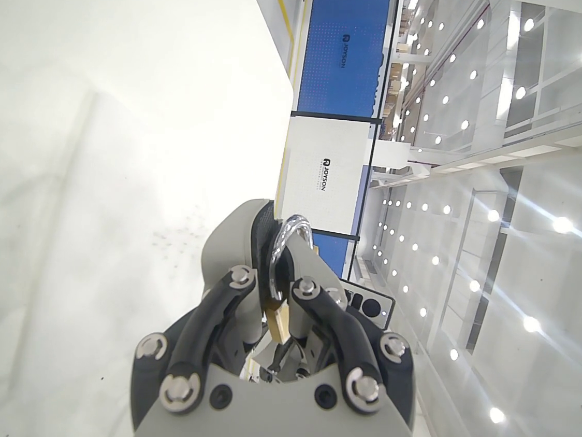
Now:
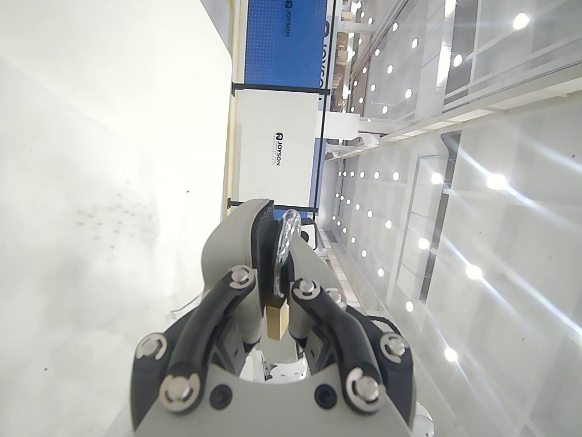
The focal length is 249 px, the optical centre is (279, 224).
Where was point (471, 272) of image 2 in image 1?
[528, 325]
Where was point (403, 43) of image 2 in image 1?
[460, 74]
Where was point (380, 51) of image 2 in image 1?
[435, 82]
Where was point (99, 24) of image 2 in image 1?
[192, 64]
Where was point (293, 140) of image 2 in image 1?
[340, 166]
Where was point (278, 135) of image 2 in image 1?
[326, 160]
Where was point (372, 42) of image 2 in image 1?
[427, 73]
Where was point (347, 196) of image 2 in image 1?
[391, 226]
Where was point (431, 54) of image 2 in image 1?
[490, 86]
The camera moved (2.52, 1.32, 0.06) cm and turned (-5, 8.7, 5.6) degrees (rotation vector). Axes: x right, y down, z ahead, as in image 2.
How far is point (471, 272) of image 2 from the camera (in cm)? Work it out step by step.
In image 1: (528, 325)
Lens distortion: too large to triangulate
Depth by eye ≈ 386.5 cm
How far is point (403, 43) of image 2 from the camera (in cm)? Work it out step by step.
In image 1: (460, 74)
Lens distortion: too large to triangulate
Depth by eye ≈ 486.7 cm
